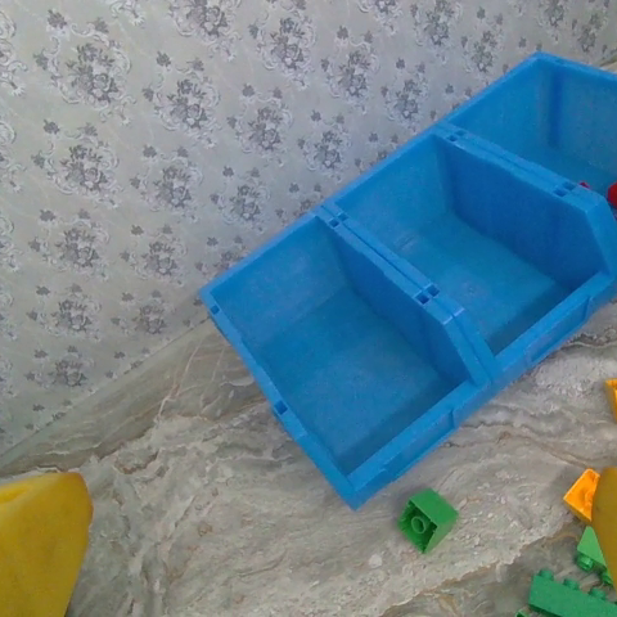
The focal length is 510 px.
Question: Is the horizontal gap from the green lego located at x=429, y=517 to the right edge bigger than half the image width?
A) yes B) no
Answer: B)

Question: A crop window starts centred on the image; to move it farther from the green lego located at x=429, y=517, should it slide right or left?
A) left B) right
Answer: A)

